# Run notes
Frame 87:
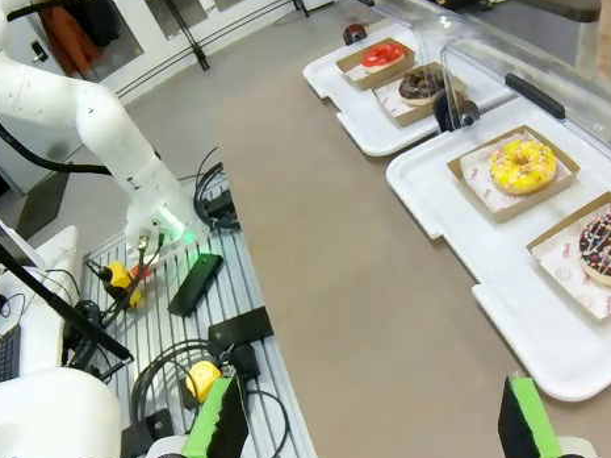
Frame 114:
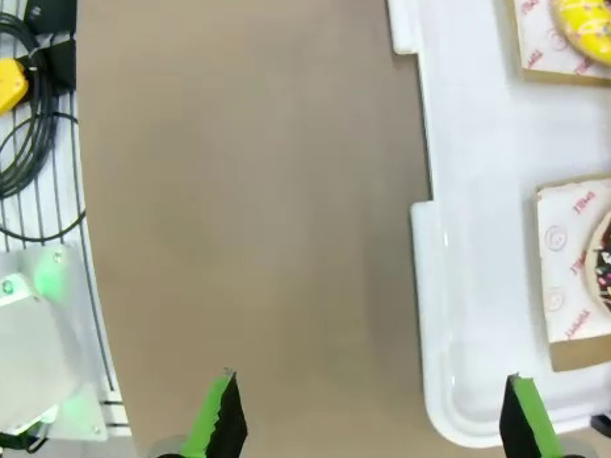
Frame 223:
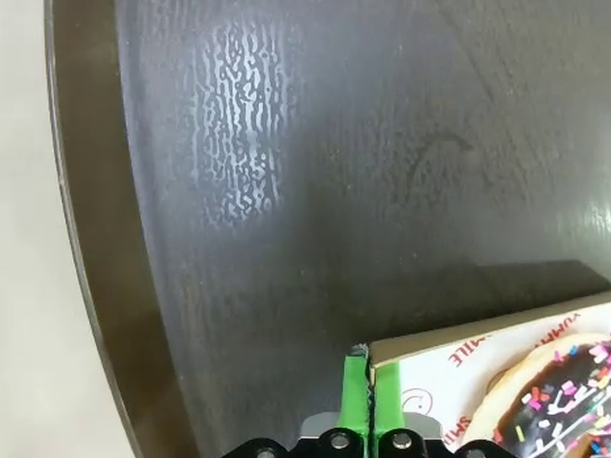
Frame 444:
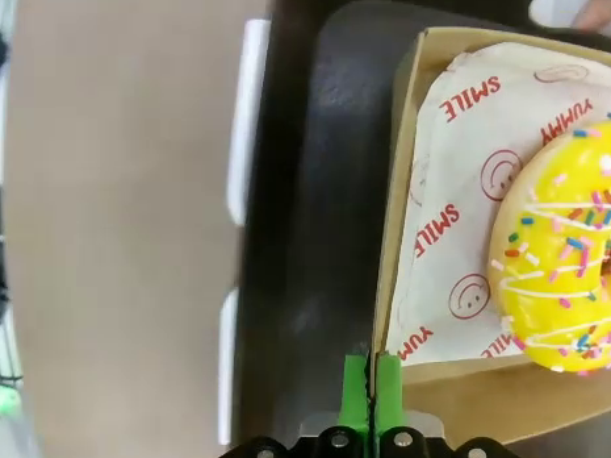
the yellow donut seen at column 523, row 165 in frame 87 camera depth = 0.6 m
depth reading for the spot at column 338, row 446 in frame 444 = 0.1 m
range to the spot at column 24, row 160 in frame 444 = 0.4 m
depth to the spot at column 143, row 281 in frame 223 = 0.4 m
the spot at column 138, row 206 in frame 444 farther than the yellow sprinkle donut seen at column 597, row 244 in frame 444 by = 0.3 m
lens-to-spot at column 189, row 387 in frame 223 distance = 0.4 m
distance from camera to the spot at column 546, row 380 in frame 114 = 0.3 m
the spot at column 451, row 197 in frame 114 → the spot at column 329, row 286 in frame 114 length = 0.1 m
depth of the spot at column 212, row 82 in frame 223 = 0.4 m
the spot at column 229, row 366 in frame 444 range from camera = 0.4 m
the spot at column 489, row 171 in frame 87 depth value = 0.6 m
